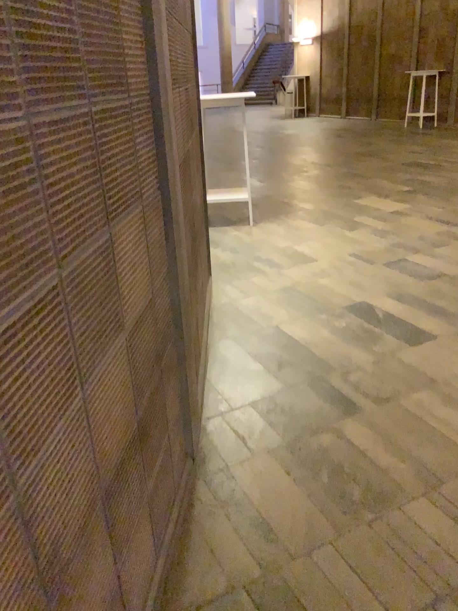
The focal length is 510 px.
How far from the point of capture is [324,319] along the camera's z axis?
3000 mm

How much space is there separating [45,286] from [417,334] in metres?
2.38

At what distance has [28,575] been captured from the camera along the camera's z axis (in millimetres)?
782

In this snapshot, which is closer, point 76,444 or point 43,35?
point 43,35

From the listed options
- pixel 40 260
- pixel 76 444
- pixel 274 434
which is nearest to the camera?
pixel 40 260

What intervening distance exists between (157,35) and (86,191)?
67 centimetres

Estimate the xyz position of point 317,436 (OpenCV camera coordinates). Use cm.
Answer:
(36, 56, 205)

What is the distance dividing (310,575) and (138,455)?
0.65 m

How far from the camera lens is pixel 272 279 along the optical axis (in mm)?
3617

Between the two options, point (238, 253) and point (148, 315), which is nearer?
point (148, 315)

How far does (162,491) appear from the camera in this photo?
158 centimetres

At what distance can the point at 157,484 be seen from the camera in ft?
5.05

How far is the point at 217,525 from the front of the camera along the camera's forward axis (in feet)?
5.50

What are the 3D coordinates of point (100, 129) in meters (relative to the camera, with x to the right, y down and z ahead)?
(-0.26, -0.35, 1.05)

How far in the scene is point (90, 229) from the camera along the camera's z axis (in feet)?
3.30

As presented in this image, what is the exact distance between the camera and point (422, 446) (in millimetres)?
1964

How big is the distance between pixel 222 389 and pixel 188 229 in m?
0.91

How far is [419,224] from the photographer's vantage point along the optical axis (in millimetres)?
4562

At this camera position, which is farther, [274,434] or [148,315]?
[274,434]

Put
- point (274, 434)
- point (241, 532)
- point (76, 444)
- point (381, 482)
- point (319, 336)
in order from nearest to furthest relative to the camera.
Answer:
point (76, 444) → point (241, 532) → point (381, 482) → point (274, 434) → point (319, 336)

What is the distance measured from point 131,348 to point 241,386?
1215 mm

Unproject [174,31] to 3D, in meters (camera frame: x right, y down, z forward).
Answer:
(-0.16, -0.81, 1.52)

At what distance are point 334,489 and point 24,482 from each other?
1.30 meters
